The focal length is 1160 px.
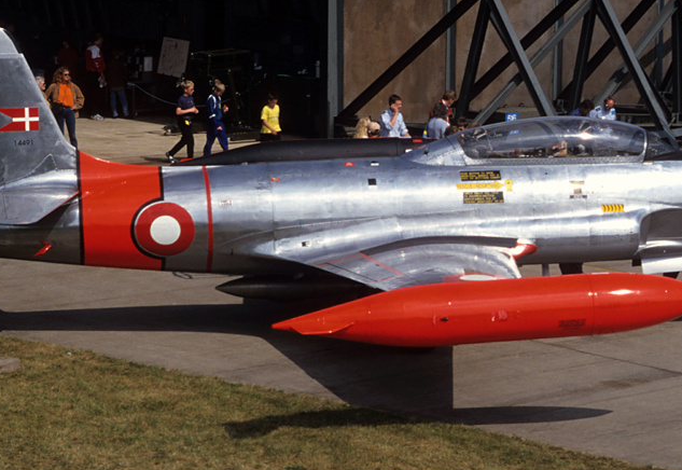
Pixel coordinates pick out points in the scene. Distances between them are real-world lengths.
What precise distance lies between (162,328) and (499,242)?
473cm

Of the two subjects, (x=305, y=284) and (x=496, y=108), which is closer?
(x=305, y=284)

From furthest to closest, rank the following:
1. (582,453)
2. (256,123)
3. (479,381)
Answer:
(256,123)
(479,381)
(582,453)

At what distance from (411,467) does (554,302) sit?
7.15 ft

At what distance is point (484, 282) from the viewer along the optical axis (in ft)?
38.9

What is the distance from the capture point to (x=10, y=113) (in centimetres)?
1428

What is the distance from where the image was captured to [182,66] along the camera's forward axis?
3494 centimetres

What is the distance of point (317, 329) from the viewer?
11230 mm

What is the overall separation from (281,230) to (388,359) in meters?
2.10

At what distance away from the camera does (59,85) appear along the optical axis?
24.9 meters

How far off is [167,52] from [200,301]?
19.9 m

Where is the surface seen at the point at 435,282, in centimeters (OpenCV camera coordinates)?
(110, 56, 1342)

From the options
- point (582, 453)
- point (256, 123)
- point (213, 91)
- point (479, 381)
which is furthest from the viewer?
point (256, 123)

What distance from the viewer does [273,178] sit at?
579 inches

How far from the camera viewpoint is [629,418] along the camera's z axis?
482 inches

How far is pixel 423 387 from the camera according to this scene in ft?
44.4

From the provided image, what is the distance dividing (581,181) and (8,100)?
7.20 metres

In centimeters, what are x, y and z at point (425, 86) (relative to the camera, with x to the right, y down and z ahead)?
(209, -367, 2884)

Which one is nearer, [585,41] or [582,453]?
[582,453]

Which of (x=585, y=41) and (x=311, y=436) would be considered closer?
(x=311, y=436)

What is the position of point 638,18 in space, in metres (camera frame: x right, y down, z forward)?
(7.22, -5.25, 28.07)

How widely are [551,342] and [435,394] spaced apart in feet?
8.19

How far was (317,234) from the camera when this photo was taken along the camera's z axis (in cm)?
1457
